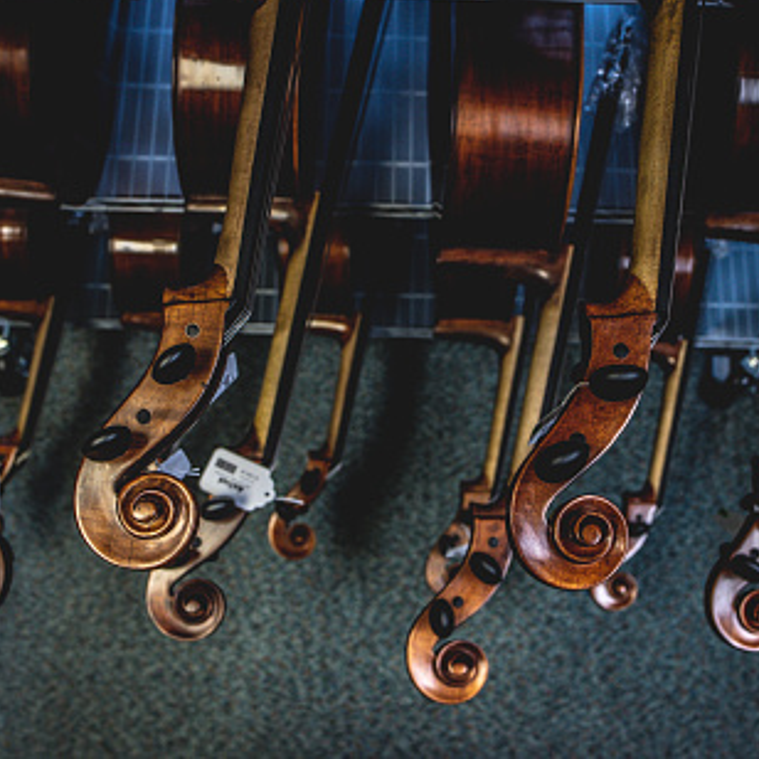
- How long is the edge of violin scroll at (572, 452) in cm? Number only.
= 19.6
- From this photo, how wide is the curved violin scroll tip at (139, 521) in cm? Number only.
= 7.1
